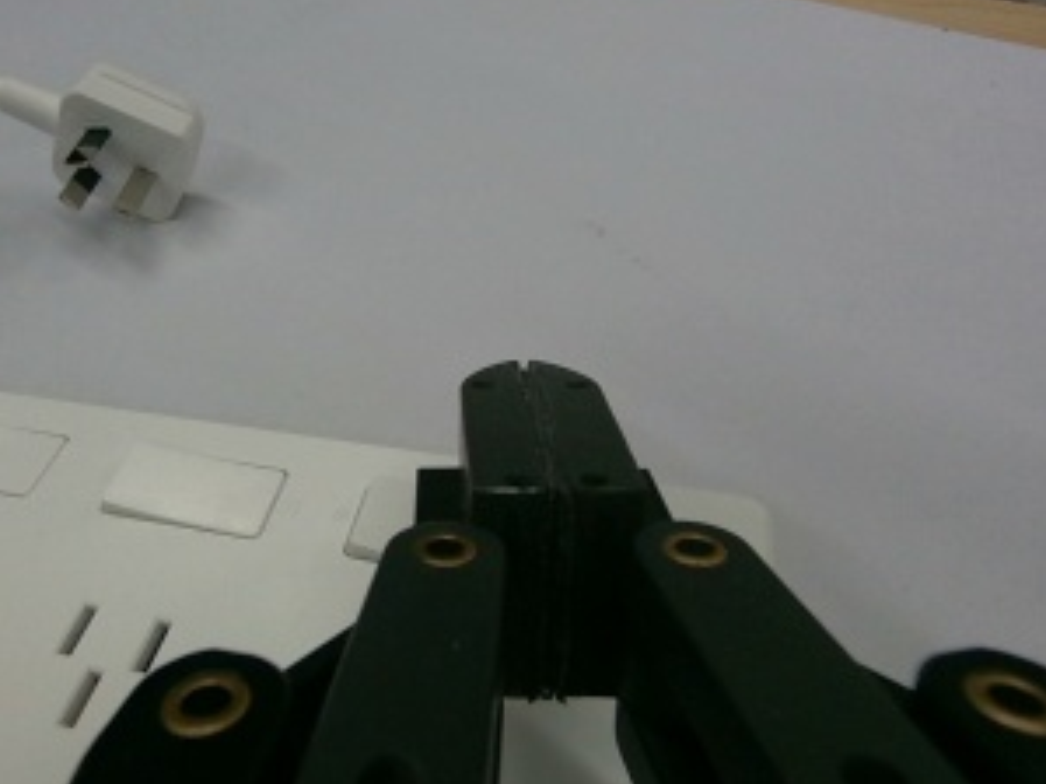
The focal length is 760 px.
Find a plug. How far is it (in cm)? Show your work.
Pixel: (127, 148)
Edge pixels: (113, 205), (139, 78)
Size in pixels = sqrt((139 - 113)^2 + (205 - 78)^2) = 130 px
Physical size ≈ 3.6 cm
Depth = focal length * physical size / size in pixels = 760 * 3.6 / 130 = 21.0 cm
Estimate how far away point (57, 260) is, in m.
0.220
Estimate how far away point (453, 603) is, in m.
0.064
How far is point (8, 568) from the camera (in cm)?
12.0
